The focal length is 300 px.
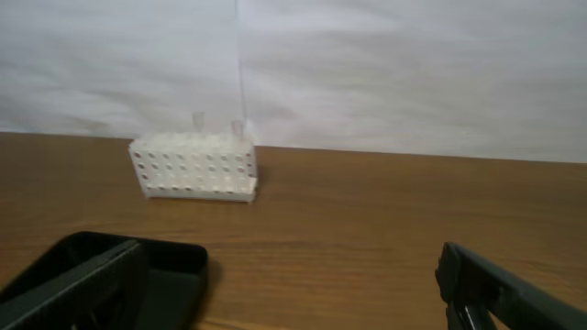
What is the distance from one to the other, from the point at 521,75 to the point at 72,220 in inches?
28.92

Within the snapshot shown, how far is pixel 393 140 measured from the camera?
0.58 metres

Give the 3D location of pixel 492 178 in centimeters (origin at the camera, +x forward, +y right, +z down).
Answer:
(51.4, 34.4, 1.7)

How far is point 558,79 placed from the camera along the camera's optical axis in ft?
1.57

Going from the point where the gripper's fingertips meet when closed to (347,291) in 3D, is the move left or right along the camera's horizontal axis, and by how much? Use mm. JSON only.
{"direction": "right", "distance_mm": 58}

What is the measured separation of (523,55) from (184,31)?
566 millimetres

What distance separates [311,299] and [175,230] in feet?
0.70

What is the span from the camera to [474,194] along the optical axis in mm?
474

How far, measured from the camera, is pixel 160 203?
18.46 inches

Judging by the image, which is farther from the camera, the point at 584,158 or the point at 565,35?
the point at 584,158

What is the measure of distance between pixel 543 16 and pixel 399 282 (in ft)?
1.46

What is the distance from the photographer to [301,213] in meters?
0.44

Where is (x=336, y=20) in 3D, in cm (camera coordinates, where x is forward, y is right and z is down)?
(48.7, 6.9, -24.1)

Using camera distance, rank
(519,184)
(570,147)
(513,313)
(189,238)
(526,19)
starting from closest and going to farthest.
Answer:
1. (513,313)
2. (189,238)
3. (526,19)
4. (519,184)
5. (570,147)

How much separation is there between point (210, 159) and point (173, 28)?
0.27 meters

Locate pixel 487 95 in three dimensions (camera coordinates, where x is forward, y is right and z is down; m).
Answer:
(0.509, 0.332, -0.124)

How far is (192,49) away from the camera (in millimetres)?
549

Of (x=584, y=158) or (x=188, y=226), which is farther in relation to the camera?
(x=584, y=158)

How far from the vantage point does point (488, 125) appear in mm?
536

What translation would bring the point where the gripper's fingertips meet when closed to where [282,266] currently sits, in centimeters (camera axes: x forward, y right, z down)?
(26.0, -1.4, 8.8)

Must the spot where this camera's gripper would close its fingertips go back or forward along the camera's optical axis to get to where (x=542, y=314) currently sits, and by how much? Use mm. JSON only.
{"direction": "back", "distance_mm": 39}

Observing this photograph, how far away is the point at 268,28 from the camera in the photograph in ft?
1.67

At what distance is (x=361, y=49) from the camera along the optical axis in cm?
50.3

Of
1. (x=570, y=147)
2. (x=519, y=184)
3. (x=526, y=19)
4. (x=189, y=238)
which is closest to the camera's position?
(x=189, y=238)

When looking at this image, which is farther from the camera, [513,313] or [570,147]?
[570,147]

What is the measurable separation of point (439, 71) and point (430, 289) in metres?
0.36

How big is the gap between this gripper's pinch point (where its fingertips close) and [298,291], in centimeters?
25.4
